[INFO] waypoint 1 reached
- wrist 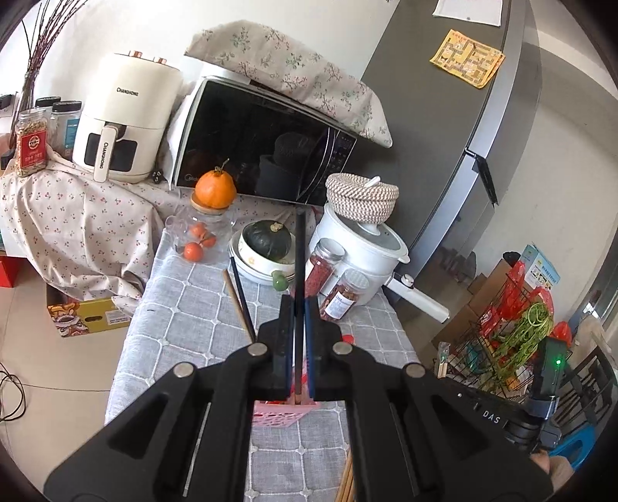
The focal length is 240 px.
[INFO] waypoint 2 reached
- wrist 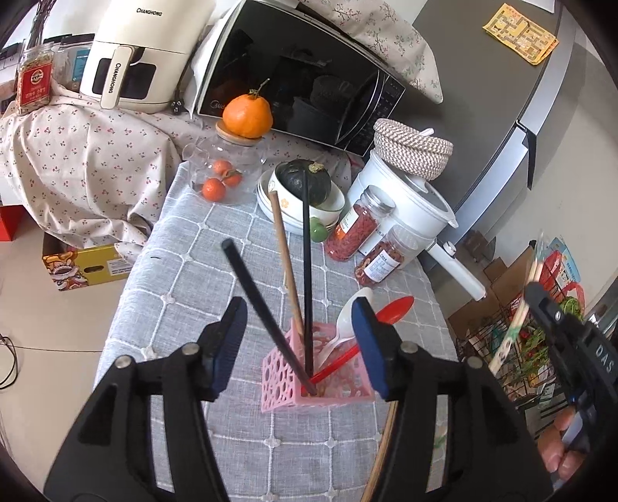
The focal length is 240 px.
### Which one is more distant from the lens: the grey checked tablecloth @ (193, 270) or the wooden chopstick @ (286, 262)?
the grey checked tablecloth

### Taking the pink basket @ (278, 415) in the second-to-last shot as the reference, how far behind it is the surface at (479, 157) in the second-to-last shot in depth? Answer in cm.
27.1cm

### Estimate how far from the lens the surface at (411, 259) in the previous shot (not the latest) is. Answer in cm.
67.3cm

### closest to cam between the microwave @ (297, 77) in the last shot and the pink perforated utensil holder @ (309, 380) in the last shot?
the pink perforated utensil holder

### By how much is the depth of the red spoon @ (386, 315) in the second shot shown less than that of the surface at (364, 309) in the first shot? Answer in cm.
37.7cm

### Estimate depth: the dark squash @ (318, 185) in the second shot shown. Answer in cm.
40.8cm

